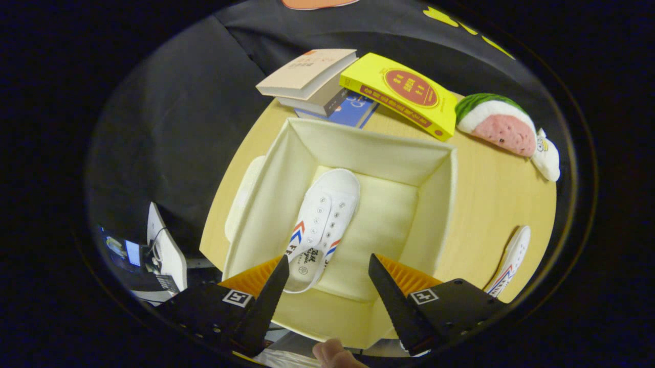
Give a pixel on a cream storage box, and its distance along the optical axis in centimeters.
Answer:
(435, 204), 16.2 centimeters

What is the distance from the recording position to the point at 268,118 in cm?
44.6

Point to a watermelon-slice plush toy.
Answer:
[499, 124]

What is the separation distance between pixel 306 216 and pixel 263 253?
3.92 inches

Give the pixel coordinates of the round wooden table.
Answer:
(492,193)

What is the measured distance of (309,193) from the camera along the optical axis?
28.5cm

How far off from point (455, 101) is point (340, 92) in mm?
301

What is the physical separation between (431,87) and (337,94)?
0.791 ft

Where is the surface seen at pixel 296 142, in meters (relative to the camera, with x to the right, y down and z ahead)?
(-0.050, -0.073, 0.219)

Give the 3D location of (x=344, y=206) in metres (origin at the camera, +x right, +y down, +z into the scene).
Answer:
(0.020, 0.033, 0.262)

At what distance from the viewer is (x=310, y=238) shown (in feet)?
0.828

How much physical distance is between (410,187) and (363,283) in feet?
0.703

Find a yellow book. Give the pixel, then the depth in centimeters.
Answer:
[404,94], 26.4 centimeters

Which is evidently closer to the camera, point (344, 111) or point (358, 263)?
point (358, 263)

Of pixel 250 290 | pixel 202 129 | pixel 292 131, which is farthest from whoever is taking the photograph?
pixel 202 129

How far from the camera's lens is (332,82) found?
0.297 metres

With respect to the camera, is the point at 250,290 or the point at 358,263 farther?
the point at 358,263

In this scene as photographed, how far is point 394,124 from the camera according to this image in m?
0.336

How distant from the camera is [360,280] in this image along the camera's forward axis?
0.776ft

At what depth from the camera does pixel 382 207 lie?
0.913ft

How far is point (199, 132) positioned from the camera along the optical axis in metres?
0.510
